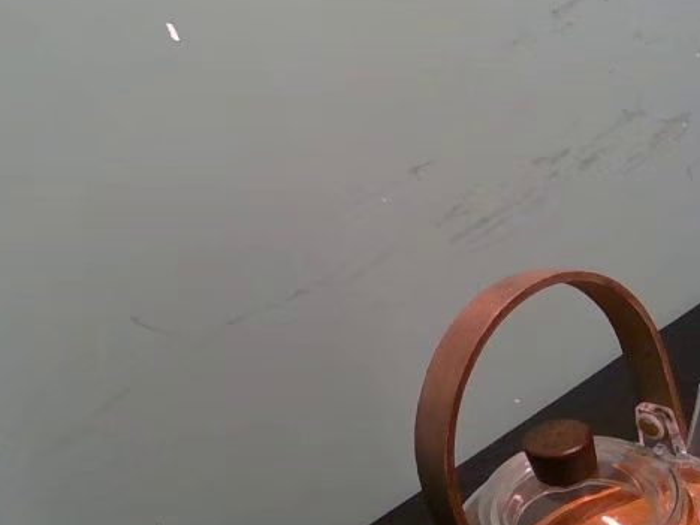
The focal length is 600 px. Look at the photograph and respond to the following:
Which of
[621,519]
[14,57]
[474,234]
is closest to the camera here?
[621,519]

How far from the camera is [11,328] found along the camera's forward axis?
35.2 cm

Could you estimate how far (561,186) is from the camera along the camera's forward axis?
0.443 metres

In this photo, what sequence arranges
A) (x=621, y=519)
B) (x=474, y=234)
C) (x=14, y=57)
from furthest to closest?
(x=474, y=234)
(x=14, y=57)
(x=621, y=519)

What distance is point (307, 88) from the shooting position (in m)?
0.382

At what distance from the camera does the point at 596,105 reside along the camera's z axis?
0.442 meters

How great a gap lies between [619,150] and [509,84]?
0.104m

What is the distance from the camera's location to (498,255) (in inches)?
17.15

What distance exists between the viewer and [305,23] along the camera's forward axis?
1.232ft

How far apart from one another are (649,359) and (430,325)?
0.639ft

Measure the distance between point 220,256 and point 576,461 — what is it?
250mm

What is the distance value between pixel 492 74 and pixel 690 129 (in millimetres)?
174

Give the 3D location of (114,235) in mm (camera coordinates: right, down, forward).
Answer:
(-145, -17, 362)

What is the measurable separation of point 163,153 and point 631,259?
1.164ft

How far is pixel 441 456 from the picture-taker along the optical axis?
0.199 metres

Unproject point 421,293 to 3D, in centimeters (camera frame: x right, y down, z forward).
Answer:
(5.0, 2.3, 42.0)

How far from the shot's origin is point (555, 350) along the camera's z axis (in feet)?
1.462

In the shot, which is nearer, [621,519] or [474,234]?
[621,519]

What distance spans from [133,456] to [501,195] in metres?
0.312

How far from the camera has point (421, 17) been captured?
1.296ft

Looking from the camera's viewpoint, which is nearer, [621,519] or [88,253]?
[621,519]

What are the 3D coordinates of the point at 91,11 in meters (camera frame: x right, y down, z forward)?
(-0.149, -0.145, 0.344)
